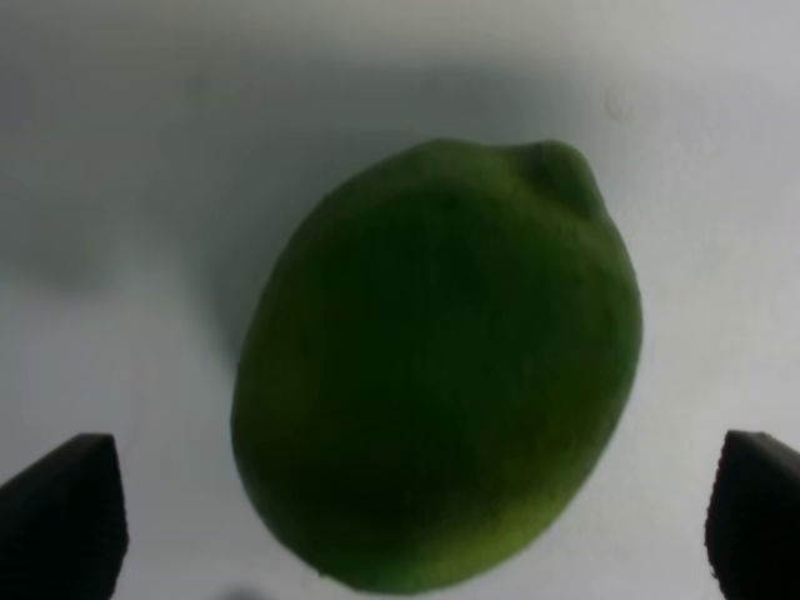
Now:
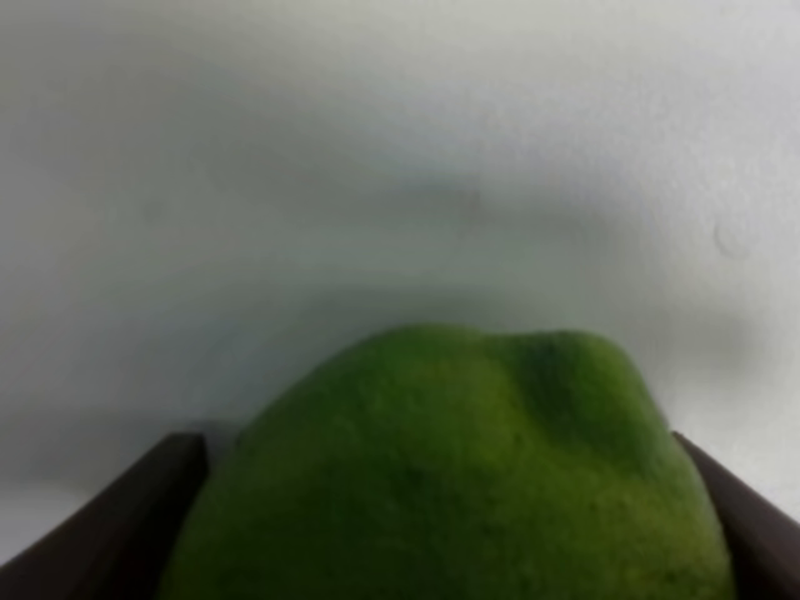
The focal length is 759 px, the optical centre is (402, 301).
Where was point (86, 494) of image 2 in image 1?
[157, 307]
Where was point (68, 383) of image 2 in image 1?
[145, 222]
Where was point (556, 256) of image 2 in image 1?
[497, 130]
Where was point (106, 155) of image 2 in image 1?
[177, 52]
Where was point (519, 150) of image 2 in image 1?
[471, 52]
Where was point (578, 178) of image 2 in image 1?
[512, 72]
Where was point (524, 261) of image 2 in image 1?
[474, 134]
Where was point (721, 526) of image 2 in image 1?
on the gripper
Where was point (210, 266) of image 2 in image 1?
[250, 136]
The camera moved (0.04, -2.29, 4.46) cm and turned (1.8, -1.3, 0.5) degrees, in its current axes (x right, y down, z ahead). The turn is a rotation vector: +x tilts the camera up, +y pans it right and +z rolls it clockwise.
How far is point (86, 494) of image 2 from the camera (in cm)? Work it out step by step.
Match in image 1: (157, 307)
Lens distortion: small
Corrected for the turn = (157, 307) rotated by (-1.8, 1.3, -0.5) degrees = (176, 333)
Parallax in y = 333 − 494 = -161 px
Pixels from centre = 333 − 301 = 32 px
Depth = (focal length × move down − pixels from centre × move ahead) / parallax = (759 × (-2.29) − 32 × 4.46) / (-161) = (-1738.11 − 142.72) / (-161) = -1880.83 / (-161) = 11.7 cm
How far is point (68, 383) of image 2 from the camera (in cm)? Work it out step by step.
Match in image 1: (145, 222)
Lens distortion: small
Corrected for the turn = (145, 222) rotated by (-1.8, 1.3, -0.5) degrees = (164, 249)
Parallax in y = 249 − 383 = -134 px
Pixels from centre = 249 − 301 = -52 px
Depth = (focal length × move down − pixels from centre × move ahead) / parallax = (759 × (-2.29) − (-52) × 4.46) / (-134) = (-1738.11 − (-231.92)) / (-134) = -1506.19 / (-134) = 11.2 cm
